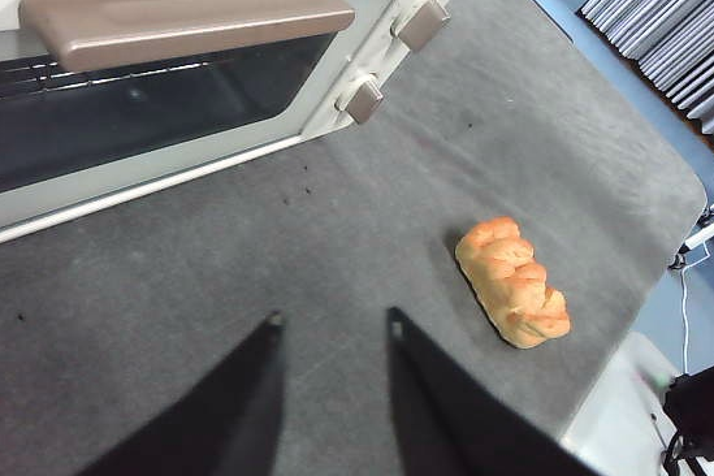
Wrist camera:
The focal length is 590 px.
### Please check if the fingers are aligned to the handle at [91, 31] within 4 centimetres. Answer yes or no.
No.

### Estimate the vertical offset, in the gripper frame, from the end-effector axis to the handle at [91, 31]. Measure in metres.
up: 0.051

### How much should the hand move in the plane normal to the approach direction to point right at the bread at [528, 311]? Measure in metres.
right: 0.144, down: 0.176

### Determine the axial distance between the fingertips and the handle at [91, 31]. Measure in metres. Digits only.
0.088

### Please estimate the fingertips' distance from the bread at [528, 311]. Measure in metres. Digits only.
0.362

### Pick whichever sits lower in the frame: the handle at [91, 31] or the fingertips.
The fingertips.

